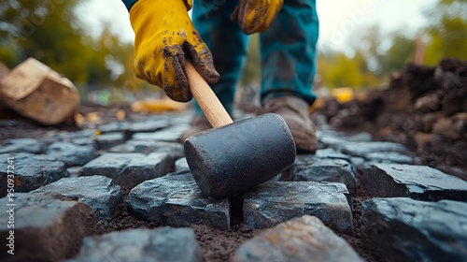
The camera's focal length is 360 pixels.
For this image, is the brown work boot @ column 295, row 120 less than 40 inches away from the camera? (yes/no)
Yes
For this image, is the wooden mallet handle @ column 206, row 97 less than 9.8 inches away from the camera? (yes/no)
No
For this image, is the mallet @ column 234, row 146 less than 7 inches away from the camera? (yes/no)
No
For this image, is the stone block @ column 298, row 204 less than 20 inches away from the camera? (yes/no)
Yes
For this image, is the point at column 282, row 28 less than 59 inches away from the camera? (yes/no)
Yes
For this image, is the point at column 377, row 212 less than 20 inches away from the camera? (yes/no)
Yes
